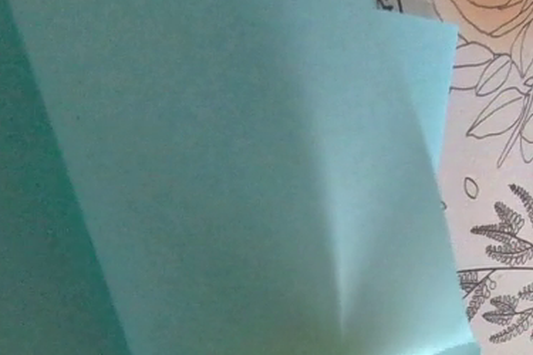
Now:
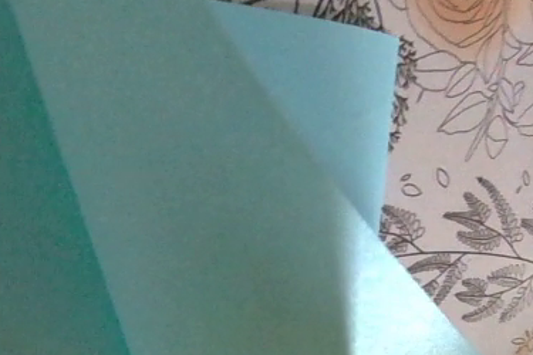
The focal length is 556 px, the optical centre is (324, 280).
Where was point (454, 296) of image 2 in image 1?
[481, 316]
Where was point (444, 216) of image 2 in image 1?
[471, 231]
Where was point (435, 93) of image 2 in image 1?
[464, 91]
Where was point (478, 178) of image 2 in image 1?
[510, 185]
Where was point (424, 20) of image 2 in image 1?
[452, 7]
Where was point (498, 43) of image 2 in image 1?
out of view
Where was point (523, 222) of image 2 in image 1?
out of view
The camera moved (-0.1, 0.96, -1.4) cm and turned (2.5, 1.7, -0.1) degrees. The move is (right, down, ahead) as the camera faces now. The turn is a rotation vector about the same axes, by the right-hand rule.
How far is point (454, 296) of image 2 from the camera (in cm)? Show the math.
In image 1: (481, 316)
Lens distortion: small
With the camera's turn undone = (481, 316) rotated by (-2.5, -1.7, 0.1) degrees = (464, 340)
Shift in y = 340 − 296 = 44 px
Pixels from centre = 340 − 280 = 60 px
Depth = (focal length × move down − pixels from centre × move ahead) ÷ shift = (556 × 0.96 − 60 × (-1.4)) ÷ 44 = (533.76 − (-84)) ÷ 44 = 617.76 ÷ 44 = 14.0 cm
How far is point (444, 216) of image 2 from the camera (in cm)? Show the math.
In image 1: (471, 231)
Lens distortion: small
With the camera's turn undone = (471, 231) rotated by (-2.5, -1.7, 0.1) degrees = (453, 256)
Shift in y = 256 − 216 = 40 px
Pixels from centre = 256 − 280 = -24 px
Depth = (focal length × move down − pixels from centre × move ahead) ÷ shift = (556 × 0.96 − (-24) × (-1.4)) ÷ 40 = (533.76 − 33.6) ÷ 40 = 500.16 ÷ 40 = 12.5 cm
